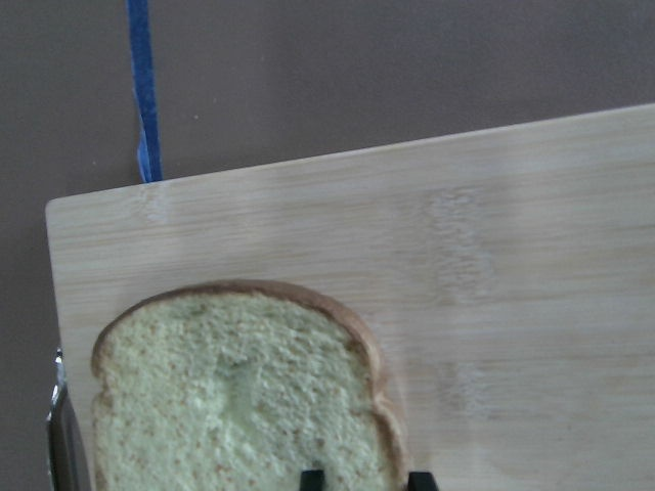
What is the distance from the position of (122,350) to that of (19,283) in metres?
0.094

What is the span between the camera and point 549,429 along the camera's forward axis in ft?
0.505

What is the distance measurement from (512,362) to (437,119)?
0.289 feet

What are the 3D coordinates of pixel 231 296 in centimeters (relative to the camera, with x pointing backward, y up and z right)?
(-15.5, -1.7, -3.2)

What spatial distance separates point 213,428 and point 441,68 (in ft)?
0.488

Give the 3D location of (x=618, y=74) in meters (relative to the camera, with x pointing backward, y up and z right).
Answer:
(-0.156, 0.056, 0.096)

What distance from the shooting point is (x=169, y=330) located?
16.2 centimetres

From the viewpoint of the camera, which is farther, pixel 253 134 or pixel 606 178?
pixel 253 134

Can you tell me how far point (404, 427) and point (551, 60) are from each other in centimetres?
13.5

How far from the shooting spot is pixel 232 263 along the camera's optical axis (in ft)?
0.575

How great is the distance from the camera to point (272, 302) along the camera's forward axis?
0.151 metres

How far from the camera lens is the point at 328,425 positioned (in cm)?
14.9

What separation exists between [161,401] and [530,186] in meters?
0.143

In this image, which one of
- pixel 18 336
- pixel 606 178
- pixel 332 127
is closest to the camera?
pixel 606 178

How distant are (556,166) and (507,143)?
0.017 meters

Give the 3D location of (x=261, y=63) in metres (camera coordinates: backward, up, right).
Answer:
(-0.187, 0.071, -0.027)

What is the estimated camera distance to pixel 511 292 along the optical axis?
15.4 cm

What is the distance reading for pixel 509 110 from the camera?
0.165 meters

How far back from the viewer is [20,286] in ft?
0.732

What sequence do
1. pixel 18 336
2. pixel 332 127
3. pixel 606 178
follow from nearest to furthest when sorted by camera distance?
pixel 606 178, pixel 332 127, pixel 18 336

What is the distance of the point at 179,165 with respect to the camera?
19.8 centimetres

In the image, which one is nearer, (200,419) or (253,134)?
(200,419)

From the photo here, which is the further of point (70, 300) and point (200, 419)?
point (70, 300)
